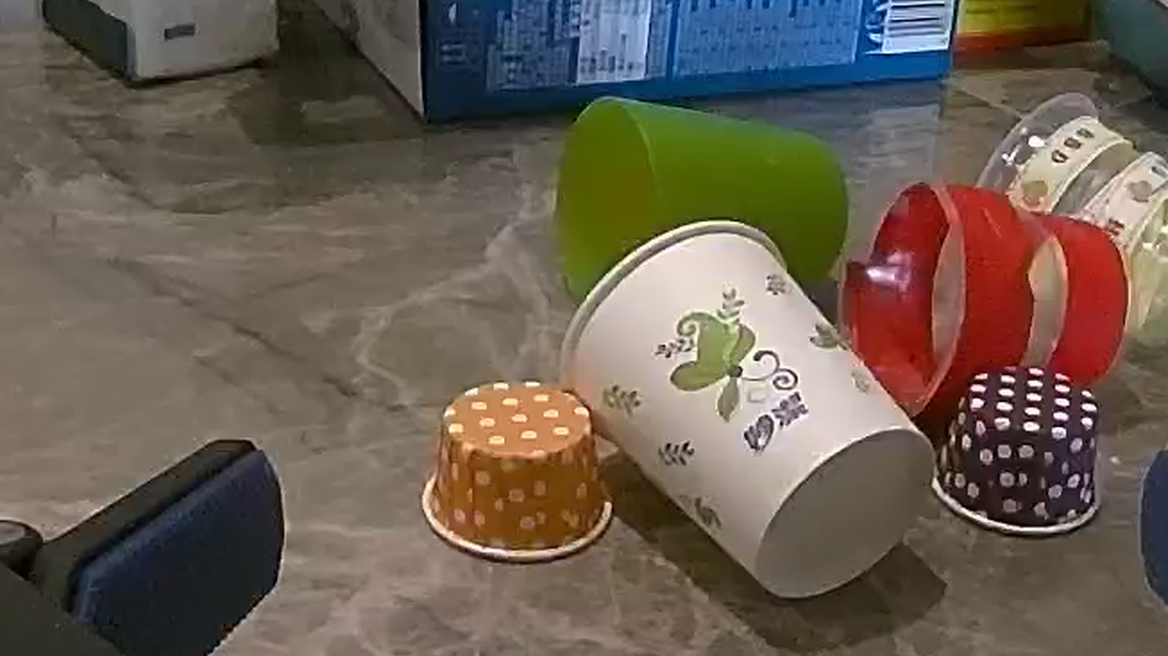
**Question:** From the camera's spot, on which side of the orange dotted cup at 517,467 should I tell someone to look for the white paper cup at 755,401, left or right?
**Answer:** Right

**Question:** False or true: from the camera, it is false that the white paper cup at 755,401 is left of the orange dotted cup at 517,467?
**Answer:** True

